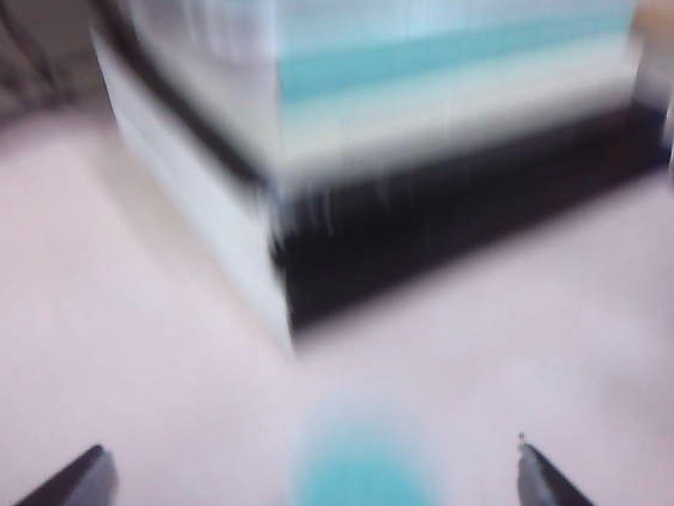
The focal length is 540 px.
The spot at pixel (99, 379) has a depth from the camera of 201 millimetres.
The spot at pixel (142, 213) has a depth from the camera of 277 millimetres.
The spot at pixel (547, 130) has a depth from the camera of 282 millimetres.
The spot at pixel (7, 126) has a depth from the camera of 334 millimetres.
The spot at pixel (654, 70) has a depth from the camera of 359 millimetres.
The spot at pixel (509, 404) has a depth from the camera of 201 millimetres.
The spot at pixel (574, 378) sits 212 millimetres from the camera.
